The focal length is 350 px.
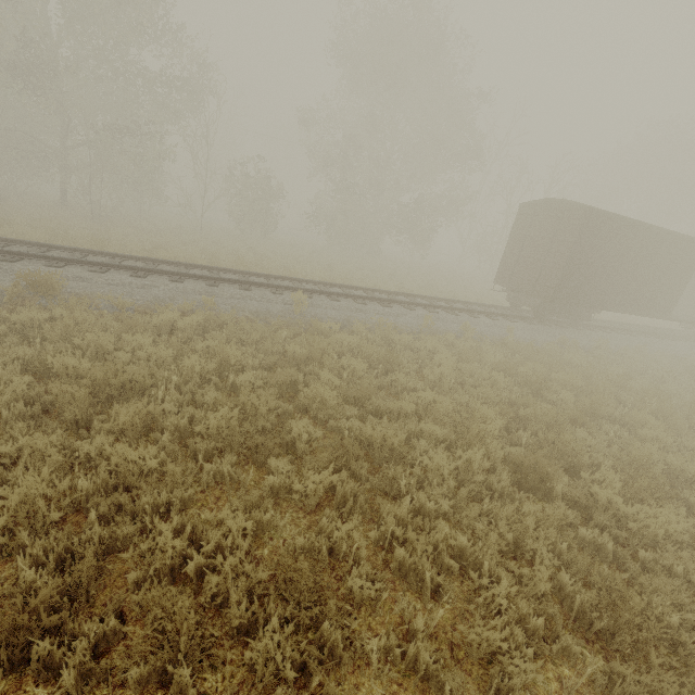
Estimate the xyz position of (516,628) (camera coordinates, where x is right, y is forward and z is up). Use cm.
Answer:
(155, 319, -258)

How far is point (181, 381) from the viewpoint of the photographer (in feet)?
20.4

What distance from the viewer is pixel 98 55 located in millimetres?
16781

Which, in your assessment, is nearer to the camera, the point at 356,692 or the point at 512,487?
the point at 356,692

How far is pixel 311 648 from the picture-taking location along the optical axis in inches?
110

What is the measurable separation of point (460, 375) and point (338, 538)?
20.0ft

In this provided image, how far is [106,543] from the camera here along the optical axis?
3150 mm

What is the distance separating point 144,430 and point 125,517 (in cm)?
195

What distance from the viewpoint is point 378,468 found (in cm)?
538

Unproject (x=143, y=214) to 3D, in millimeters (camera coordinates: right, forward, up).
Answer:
(-15417, 26312, 10073)

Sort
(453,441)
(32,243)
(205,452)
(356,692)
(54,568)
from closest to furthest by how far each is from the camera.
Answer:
(356,692) < (54,568) < (205,452) < (453,441) < (32,243)

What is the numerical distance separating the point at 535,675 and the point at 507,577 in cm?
69

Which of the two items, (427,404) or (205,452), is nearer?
(205,452)

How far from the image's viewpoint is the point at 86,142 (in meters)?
20.2

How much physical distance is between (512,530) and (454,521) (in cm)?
73

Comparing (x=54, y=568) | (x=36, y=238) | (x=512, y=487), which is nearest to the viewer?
(x=54, y=568)

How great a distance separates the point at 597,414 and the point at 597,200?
34.5 metres

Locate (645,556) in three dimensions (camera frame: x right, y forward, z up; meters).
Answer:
(3.80, 4.43, -2.67)

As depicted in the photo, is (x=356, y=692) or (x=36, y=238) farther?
(x=36, y=238)

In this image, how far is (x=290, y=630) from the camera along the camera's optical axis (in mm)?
2787

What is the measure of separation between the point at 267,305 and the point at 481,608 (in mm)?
8792

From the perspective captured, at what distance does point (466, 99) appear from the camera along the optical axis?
25516mm

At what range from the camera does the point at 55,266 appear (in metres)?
9.27
